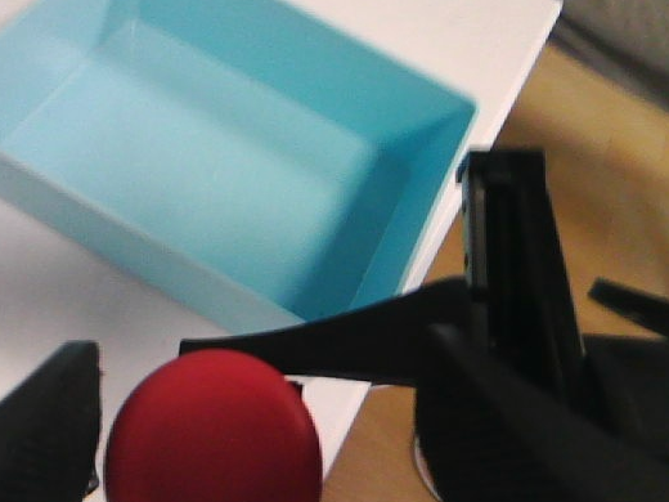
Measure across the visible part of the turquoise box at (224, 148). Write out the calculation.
True size ≈ 30.6 cm
Edges: (2, 29), (413, 249)
Apparent size = √((413 - 2)² + (249 - 29)²) = 466 px
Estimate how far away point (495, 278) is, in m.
0.161
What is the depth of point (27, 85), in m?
0.480
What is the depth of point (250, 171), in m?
0.516
